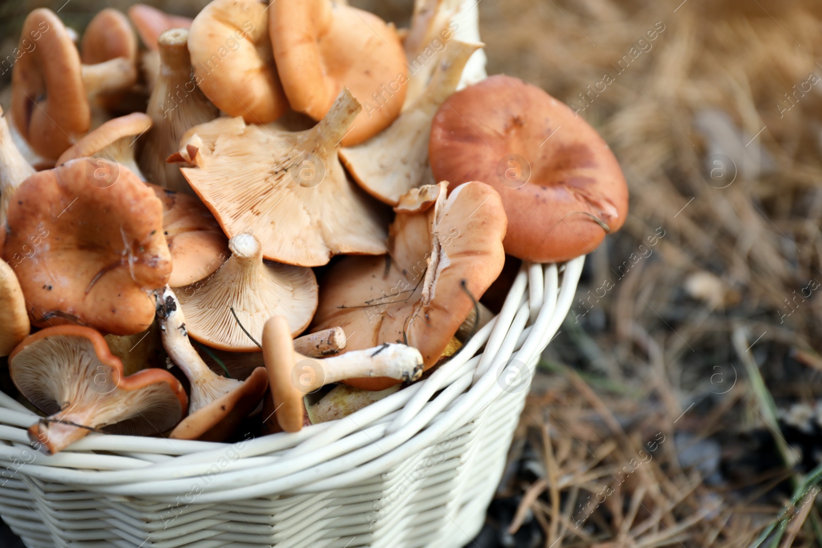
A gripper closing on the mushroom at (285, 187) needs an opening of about 0.077 meters.
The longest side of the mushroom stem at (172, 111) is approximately 0.057 meters.
